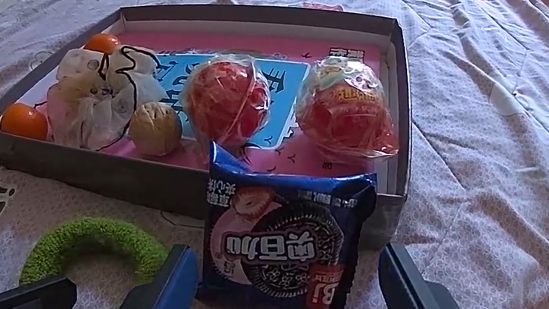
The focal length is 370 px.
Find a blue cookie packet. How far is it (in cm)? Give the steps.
Location: (282, 237)
Edge pixels: (205, 225), (357, 254)
Apparent span = √((357 − 205)² + (254 − 225)²) = 155 px
Physical span ≈ 5.9 cm
Depth = focal length × physical span ÷ apparent span = 370 × 5.9 ÷ 155 = 14.1 cm
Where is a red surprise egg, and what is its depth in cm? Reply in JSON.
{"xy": [227, 101], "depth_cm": 18.7}
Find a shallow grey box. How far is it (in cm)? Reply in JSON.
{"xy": [151, 184], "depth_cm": 17.6}
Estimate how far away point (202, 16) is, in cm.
35.0
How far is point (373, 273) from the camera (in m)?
0.159
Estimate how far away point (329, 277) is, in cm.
13.0
